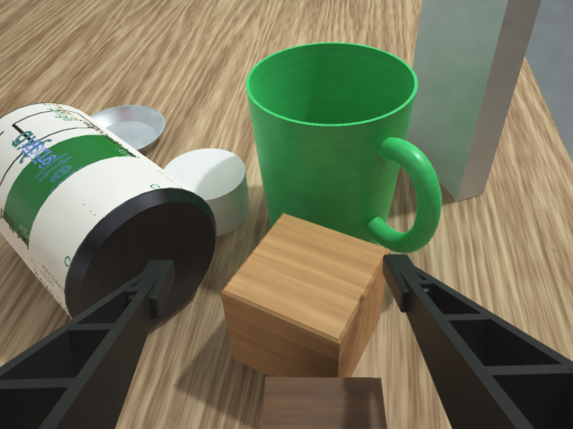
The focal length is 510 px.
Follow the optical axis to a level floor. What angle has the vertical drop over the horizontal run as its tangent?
roughly 43 deg
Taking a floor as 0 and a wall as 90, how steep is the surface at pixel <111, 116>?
roughly 50 deg
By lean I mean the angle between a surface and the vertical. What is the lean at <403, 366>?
roughly 90 deg
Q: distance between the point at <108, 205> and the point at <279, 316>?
roughly 3 in
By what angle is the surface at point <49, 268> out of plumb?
roughly 24 deg
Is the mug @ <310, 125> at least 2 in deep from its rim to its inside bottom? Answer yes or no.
yes
